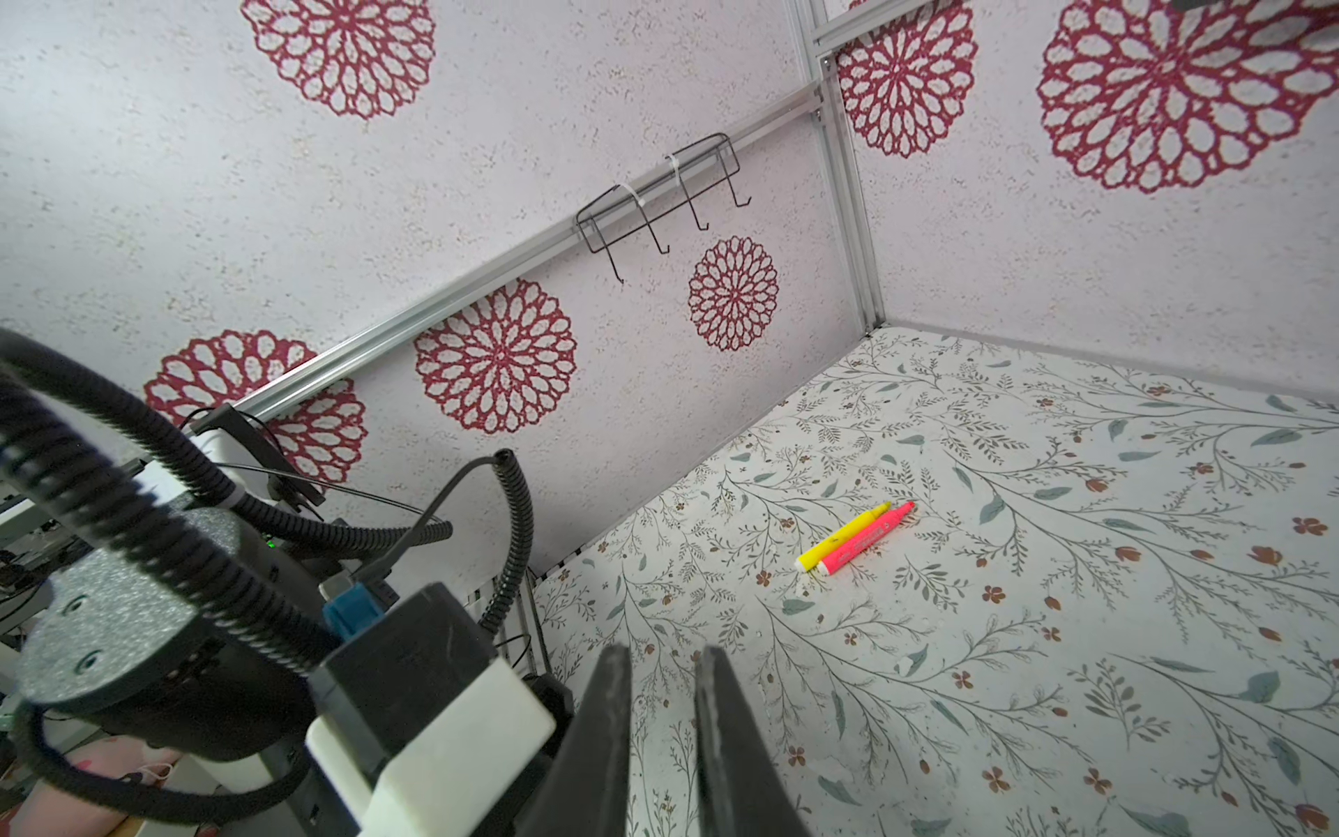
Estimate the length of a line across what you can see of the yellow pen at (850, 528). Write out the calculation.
Physical size ≈ 11.4 cm
Edge pixels: (802, 565), (886, 502)
Size in the image = √((886 − 802)² + (565 − 502)²) = 105 px
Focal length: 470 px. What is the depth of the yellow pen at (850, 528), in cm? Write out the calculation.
Distance = focal length × physical size ÷ size in the image = 470 × 11.4 ÷ 105 = 51.0 cm
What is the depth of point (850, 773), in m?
0.346
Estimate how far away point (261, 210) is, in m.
0.494
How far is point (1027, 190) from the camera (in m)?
0.560
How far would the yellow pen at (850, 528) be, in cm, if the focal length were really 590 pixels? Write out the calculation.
Distance = focal length × physical size ÷ size in the image = 590 × 11.4 ÷ 105 = 64.1 cm
